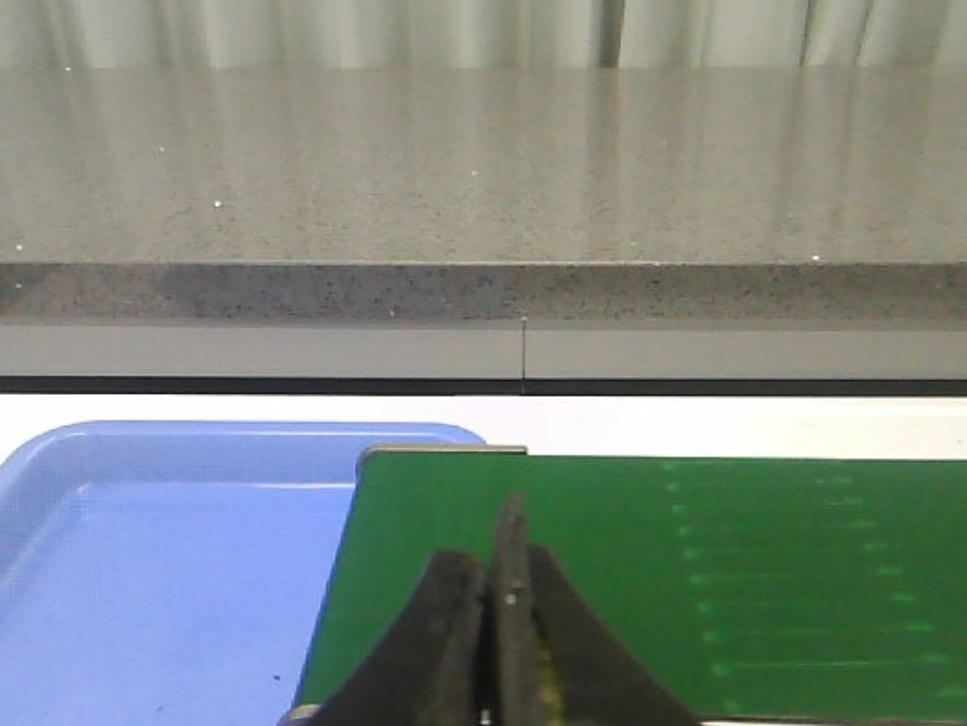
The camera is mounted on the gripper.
gripper advance to level with the blue tray at x=107, y=621 - 26.2 cm
the green conveyor belt at x=824, y=590 lateral displacement - right 12.9 cm
the blue tray at x=107, y=621 left or right of hand - left
TCP to the green conveyor belt at x=824, y=590 along tool axis - 19.5 cm
